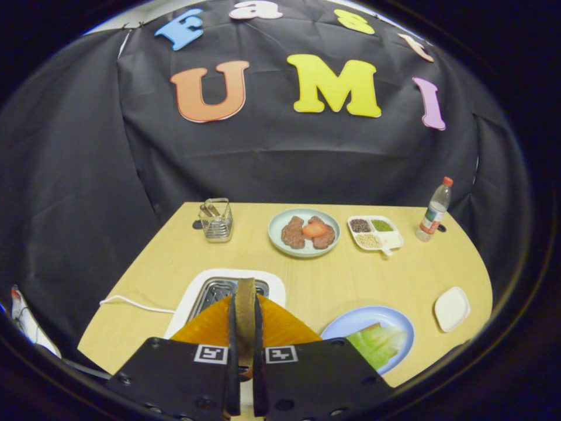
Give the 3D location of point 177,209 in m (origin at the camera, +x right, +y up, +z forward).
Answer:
(-0.489, 0.010, 0.805)

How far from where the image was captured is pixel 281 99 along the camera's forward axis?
59.6cm

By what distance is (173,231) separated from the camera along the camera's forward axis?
1.835ft

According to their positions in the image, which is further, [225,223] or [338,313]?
[225,223]

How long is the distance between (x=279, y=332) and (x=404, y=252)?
1.743 ft

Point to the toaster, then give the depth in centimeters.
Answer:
[201,292], 19.6 centimeters

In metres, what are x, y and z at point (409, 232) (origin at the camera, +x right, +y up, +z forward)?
(0.455, -0.082, 0.536)

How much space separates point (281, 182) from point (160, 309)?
2.172 ft

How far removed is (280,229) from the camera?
55.5 centimetres

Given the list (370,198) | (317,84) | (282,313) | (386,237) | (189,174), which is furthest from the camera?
(370,198)

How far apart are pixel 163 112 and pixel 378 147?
0.918 metres

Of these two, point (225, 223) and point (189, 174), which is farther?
point (189, 174)

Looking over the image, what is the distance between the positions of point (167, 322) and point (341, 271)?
412 millimetres

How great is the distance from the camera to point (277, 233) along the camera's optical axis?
53.9 cm

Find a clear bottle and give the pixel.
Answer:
(435, 210)

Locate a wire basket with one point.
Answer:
[216,221]

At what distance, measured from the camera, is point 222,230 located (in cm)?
49.4

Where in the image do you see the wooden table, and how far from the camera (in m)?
(318, 280), 0.394 m

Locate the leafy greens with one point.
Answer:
(379, 345)

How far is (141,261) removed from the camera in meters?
0.412

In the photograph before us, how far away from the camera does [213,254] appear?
469 millimetres

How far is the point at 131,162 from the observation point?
631 mm

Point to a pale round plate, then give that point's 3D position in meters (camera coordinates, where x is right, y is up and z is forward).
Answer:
(304, 232), at (0.070, -0.070, 0.528)
